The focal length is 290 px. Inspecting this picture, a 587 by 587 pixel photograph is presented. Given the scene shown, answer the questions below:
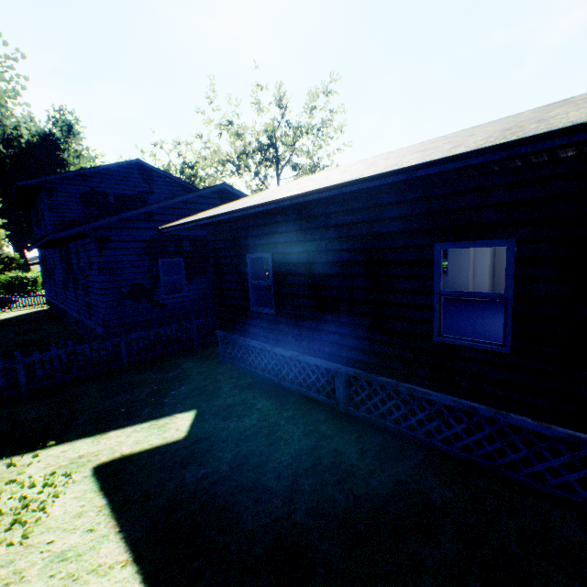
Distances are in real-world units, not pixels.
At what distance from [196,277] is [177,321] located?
2586 mm

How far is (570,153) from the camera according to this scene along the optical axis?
3385 mm

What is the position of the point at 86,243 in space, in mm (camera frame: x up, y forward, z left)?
(1869, 10977, 7735)

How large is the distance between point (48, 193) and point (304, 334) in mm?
18617

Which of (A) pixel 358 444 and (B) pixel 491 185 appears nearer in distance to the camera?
(B) pixel 491 185

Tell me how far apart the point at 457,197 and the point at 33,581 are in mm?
7222

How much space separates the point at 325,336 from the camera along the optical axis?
655 centimetres

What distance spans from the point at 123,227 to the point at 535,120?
11.7 metres

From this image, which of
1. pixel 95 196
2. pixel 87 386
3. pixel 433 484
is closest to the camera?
pixel 433 484

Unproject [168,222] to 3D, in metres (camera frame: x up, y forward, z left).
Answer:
(2.88, 11.88, 5.07)

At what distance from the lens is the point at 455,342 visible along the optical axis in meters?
4.62

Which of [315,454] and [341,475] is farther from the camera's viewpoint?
[315,454]

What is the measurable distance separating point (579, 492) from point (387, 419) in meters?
2.72

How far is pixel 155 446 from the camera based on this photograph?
18.6 feet

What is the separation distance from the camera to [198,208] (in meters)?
12.8

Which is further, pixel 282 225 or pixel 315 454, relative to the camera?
pixel 282 225

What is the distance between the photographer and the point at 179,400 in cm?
744

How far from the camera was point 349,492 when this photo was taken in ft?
14.2

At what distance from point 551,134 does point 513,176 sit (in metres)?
1.38

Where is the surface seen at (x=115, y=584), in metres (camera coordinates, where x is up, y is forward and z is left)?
(-3.25, 3.27, 1.99)

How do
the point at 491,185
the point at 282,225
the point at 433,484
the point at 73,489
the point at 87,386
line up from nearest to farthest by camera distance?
the point at 491,185 < the point at 433,484 < the point at 73,489 < the point at 282,225 < the point at 87,386

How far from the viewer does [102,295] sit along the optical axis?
10422mm

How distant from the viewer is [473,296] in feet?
14.4
